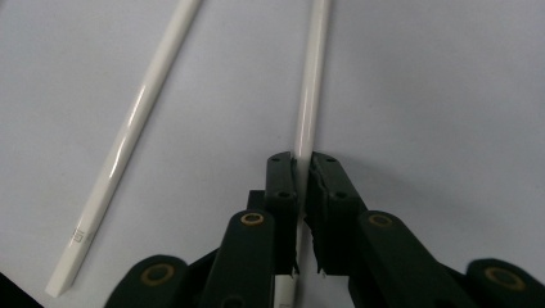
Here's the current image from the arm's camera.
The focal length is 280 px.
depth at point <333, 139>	10.3 centimetres
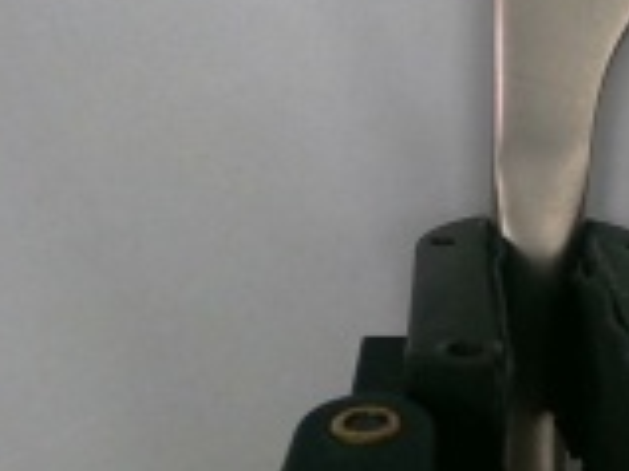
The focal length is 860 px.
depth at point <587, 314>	8.0 centimetres
